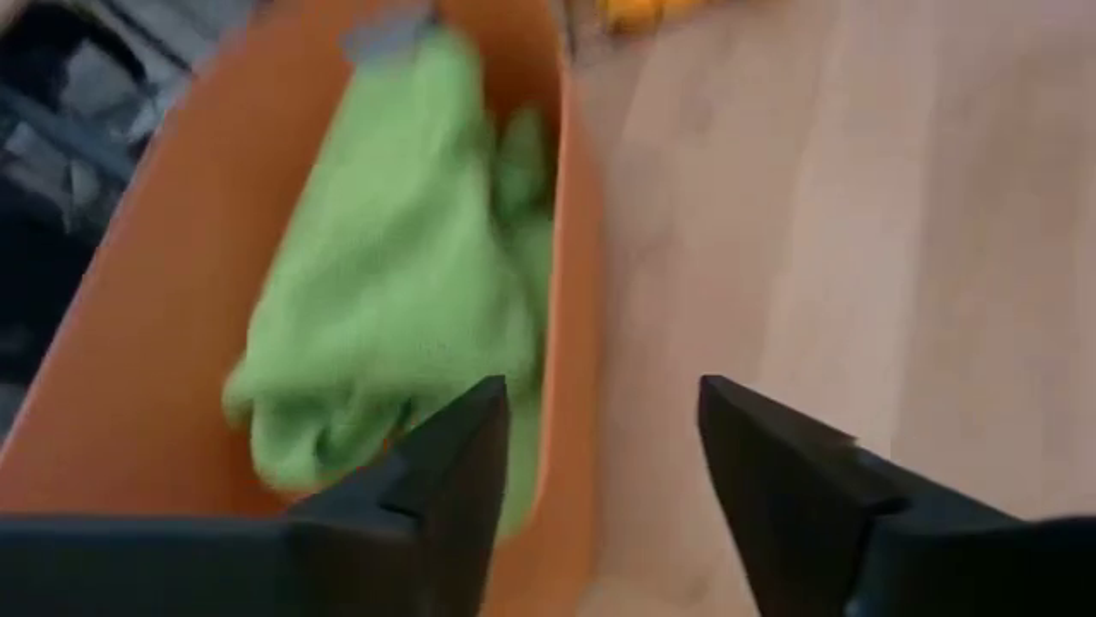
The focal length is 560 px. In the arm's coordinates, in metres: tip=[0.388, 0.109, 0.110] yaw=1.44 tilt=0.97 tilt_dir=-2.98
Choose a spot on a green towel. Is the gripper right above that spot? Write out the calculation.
Green towel: pixel (401, 309)
Spot straight below the gripper: (707, 527)
Error right in the picture ~ -0.081 m
Error up in the picture ~ 0.062 m
Picture right, in the arm's axes = (cos(yaw), sin(yaw)) = (cos(1.44), sin(1.44)) = (0.130, 0.991)
Picture up, in the arm's axes = (-sin(yaw), cos(yaw)) = (-0.991, 0.130)
Move = error right * picture right + error up * picture up = -0.081 * (0.130, 0.991) + 0.062 * (-0.991, 0.130) = (-0.072, -0.072) m
Goal = tip + move = (0.388, 0.109) + (-0.072, -0.072) = (0.316, 0.037) m
Distance to move = sqrt((-0.072)**2 + (-0.072)**2) = 0.102 m
Lined up (within 0.02 m)? 0.102 >= 0.02, so no
